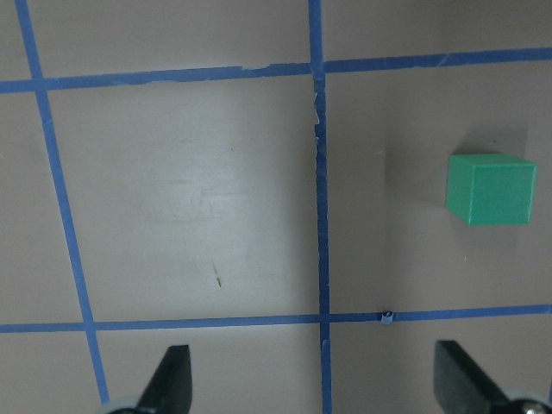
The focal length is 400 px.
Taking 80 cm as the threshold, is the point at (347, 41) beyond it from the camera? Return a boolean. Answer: false
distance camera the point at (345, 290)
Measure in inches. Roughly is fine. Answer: 16 in
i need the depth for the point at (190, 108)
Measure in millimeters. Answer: 346 mm
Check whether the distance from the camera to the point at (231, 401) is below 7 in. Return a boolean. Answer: false
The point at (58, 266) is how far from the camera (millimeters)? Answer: 393 mm
